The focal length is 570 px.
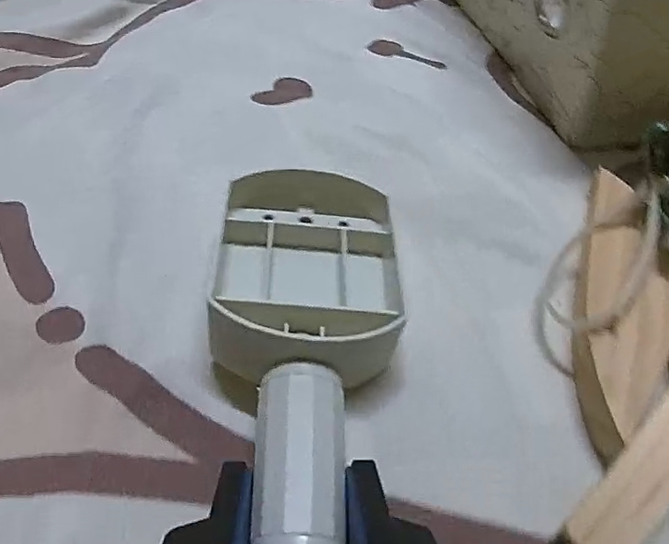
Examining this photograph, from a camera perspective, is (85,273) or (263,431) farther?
(85,273)

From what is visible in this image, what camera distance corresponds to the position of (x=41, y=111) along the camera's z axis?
0.700 feet

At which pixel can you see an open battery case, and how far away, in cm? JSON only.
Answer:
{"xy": [306, 274], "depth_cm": 13.8}

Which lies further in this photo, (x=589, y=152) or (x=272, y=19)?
(x=272, y=19)

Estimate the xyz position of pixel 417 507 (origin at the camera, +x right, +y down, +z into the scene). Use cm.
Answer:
(1.9, 5.3, 11.9)

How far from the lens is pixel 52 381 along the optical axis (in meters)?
0.131

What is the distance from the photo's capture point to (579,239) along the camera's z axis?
17.0 centimetres

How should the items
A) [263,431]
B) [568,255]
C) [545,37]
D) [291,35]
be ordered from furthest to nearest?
[291,35] > [545,37] > [568,255] > [263,431]

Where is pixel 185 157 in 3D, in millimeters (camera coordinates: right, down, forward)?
(-52, -42, 194)

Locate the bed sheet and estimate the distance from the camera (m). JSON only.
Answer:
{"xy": [79, 187], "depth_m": 0.181}

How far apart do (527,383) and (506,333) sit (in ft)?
0.054

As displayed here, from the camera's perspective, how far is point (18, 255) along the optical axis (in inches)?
6.23

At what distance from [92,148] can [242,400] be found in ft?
0.399

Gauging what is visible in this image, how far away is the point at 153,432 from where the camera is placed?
126 millimetres

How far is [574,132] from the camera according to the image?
20.6cm

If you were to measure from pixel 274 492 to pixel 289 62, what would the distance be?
19.6cm

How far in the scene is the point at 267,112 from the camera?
21.6cm

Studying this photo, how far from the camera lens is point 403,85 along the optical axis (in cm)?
23.0

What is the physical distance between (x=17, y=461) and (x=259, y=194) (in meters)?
0.096
